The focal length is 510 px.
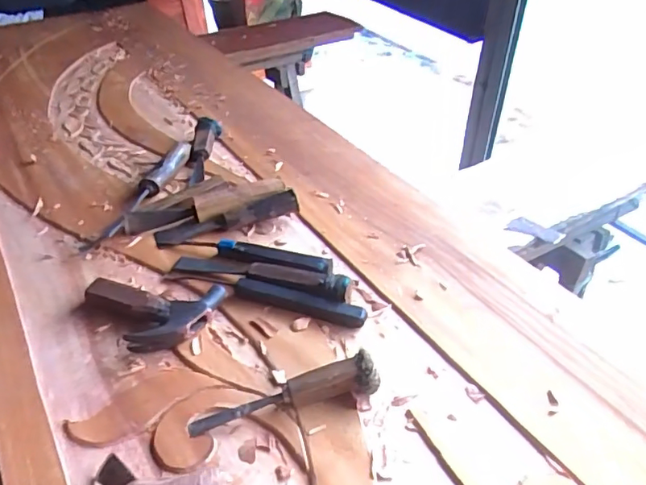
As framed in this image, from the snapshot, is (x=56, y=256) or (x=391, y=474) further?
(x=56, y=256)

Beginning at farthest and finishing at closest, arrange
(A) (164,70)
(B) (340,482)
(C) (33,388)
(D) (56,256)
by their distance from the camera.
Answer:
(A) (164,70), (D) (56,256), (C) (33,388), (B) (340,482)

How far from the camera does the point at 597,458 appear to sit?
44.4cm

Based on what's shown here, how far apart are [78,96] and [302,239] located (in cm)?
63.0

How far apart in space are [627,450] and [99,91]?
1.063 meters

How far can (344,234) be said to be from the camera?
68.3 centimetres

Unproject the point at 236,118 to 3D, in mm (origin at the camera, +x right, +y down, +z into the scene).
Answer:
(-160, -228, 939)

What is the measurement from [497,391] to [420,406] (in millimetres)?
79

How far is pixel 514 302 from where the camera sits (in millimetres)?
585

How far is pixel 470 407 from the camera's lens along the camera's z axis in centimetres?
48.7

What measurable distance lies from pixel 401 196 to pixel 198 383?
39.3cm

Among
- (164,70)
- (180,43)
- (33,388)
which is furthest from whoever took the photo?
(180,43)

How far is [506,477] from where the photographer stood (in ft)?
1.411

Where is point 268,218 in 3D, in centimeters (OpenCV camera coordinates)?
(-7.4, -3.2, 69.5)

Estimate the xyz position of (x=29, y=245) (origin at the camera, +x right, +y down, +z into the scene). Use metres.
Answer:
(-0.384, 0.004, 0.665)

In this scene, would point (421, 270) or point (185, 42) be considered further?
point (185, 42)

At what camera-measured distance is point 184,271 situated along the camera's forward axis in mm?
618

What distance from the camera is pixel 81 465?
0.439 metres

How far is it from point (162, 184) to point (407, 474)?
1.739 feet

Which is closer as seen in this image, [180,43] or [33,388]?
[33,388]

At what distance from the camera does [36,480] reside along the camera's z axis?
1.426 ft

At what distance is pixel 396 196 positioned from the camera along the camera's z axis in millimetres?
741
